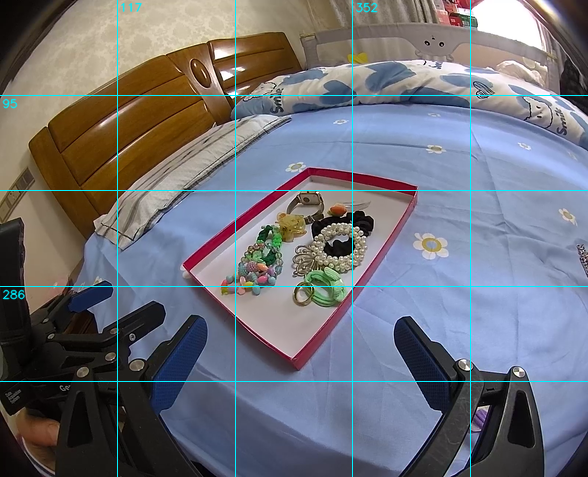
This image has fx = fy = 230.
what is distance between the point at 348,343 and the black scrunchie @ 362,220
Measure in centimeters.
15.6 cm

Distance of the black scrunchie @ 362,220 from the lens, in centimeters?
27.8 cm

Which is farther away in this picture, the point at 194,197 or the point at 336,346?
The point at 194,197

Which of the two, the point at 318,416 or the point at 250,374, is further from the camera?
The point at 250,374

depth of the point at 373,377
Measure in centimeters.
15.9 cm

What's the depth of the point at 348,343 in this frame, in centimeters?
18.8 cm

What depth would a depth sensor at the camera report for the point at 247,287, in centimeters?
26.4 cm

